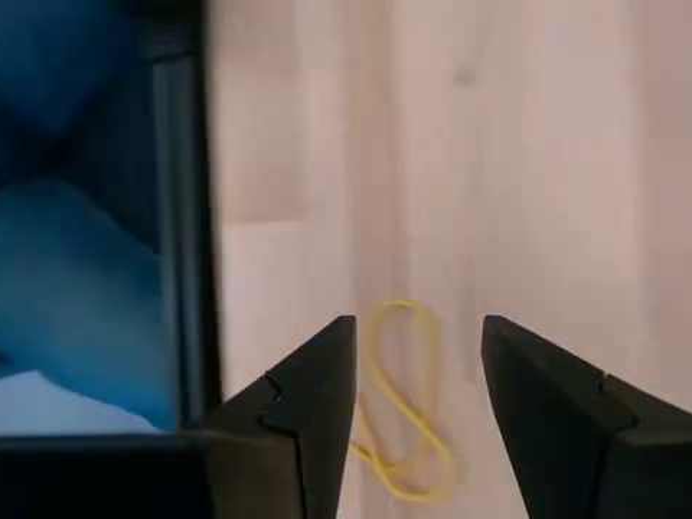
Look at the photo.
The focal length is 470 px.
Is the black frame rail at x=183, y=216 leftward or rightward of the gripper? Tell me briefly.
For the black frame rail at x=183, y=216, it's left.
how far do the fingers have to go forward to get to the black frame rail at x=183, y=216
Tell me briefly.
Approx. 12.7 centimetres.
